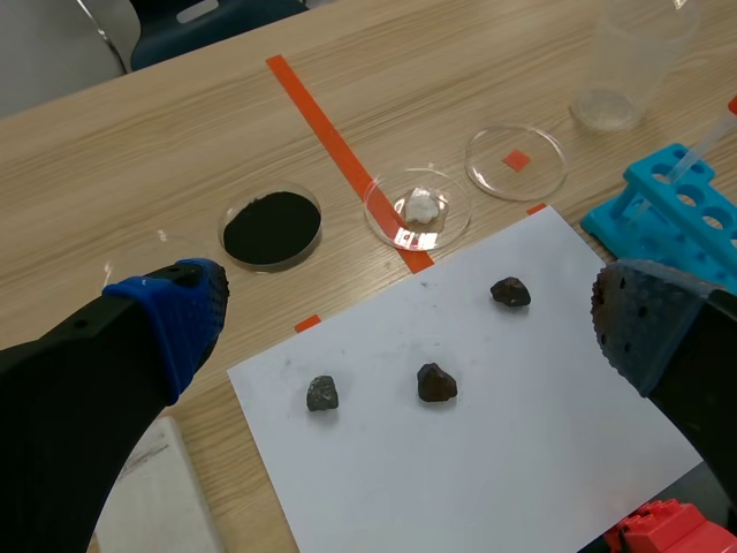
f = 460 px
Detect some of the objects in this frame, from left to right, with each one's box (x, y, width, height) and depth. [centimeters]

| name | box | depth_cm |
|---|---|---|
| petri dish | [101, 229, 111, 59] | 38.4 |
| petri dish | [219, 182, 102, 91] | 38.4 |
| white paper sheet | [229, 209, 470, 344] | 30.8 |
| dark rock | [306, 376, 33, 35] | 29.6 |
| petri dish | [364, 167, 107, 84] | 37.9 |
| dark rock | [417, 363, 40, 39] | 29.8 |
| petri dish | [464, 123, 104, 77] | 41.4 |
| dark rock | [491, 276, 40, 32] | 33.0 |
| red plastic object | [503, 150, 28, 23] | 41.4 |
| clear plastic cup | [571, 0, 129, 130] | 35.1 |
| blue test tube rack | [582, 144, 155, 149] | 28.9 |
| plastic pipette | [630, 97, 107, 127] | 25.8 |

